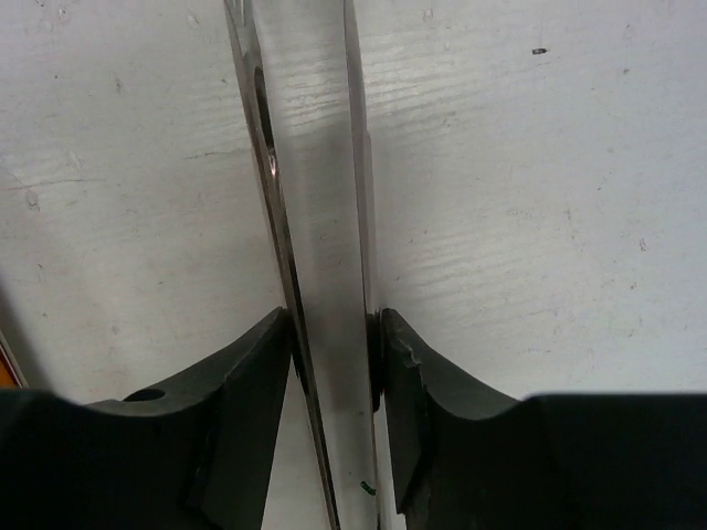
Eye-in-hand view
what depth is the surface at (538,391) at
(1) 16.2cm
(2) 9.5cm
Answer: (1) 16.2cm
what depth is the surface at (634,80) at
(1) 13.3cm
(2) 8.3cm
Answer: (1) 13.3cm
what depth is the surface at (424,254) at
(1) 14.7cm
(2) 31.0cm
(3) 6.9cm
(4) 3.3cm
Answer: (1) 14.7cm
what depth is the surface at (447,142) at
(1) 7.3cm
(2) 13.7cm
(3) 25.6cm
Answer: (2) 13.7cm
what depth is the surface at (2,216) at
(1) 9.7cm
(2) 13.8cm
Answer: (2) 13.8cm
